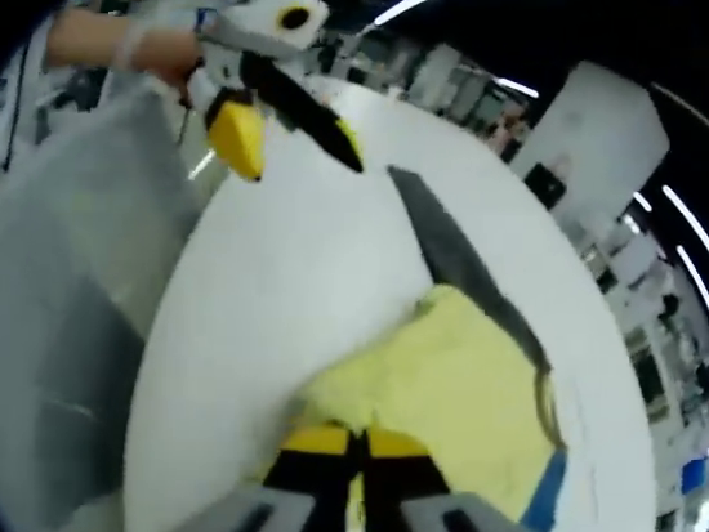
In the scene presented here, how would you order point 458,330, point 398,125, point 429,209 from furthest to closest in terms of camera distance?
point 398,125, point 429,209, point 458,330

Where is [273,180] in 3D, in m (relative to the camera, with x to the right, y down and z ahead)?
(-0.112, -0.123, 0.359)

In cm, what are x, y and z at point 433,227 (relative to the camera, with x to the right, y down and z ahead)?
(12.8, -6.5, 42.5)

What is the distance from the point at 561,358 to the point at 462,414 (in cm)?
28.9

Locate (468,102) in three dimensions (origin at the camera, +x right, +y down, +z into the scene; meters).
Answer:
(2.237, -3.344, 4.350)

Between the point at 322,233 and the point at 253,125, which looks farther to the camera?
the point at 322,233

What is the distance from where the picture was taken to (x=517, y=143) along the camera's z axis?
8.760ft

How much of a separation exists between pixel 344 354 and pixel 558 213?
289.2cm

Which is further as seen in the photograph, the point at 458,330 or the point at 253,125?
the point at 458,330

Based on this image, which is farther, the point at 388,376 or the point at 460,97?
the point at 460,97

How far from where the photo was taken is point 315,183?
0.39 metres

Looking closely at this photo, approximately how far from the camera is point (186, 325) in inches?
7.33

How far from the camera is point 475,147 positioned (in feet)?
4.07

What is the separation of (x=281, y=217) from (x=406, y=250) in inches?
6.54

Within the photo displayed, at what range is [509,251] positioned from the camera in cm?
50.2

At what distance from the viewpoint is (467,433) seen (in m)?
0.20

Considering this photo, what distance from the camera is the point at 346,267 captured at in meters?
0.29

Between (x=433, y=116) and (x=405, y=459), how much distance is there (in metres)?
1.77

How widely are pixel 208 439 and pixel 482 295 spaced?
1.179ft

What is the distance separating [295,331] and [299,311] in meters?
0.02

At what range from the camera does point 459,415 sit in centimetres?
20.7

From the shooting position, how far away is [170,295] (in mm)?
196

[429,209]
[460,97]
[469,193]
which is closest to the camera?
[429,209]
